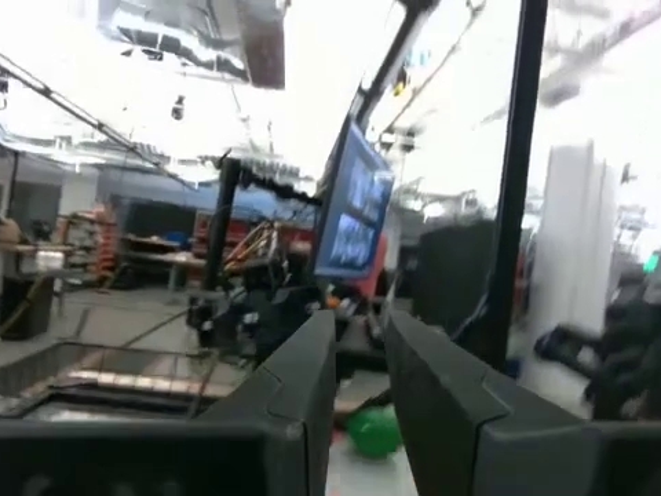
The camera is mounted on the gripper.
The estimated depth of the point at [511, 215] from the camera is 0.73 metres.
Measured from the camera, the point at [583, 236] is 3.06 metres away.
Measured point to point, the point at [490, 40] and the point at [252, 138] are 2.30 metres apart.
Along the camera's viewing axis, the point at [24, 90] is 3.90 metres out.
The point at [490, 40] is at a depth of 3.13 metres.
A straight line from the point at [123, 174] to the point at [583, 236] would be 4.03 metres long.
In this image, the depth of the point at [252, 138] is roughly 4.38 metres.
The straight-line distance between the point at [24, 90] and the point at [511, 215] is 4.60 metres.
